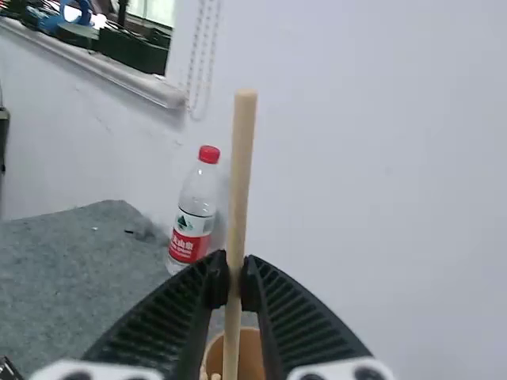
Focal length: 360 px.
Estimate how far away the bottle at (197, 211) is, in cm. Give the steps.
Real span ≈ 6.1 cm
Edge pixels: (178, 207), (215, 215)
Apparent span = √((215 − 178)² + (215 − 207)²) = 38 px
Depth = focal length × real span / apparent span = 360 × 6.1 / 38 = 57.8 cm
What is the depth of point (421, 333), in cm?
47.4
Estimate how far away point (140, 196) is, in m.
0.78
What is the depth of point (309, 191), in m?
0.54
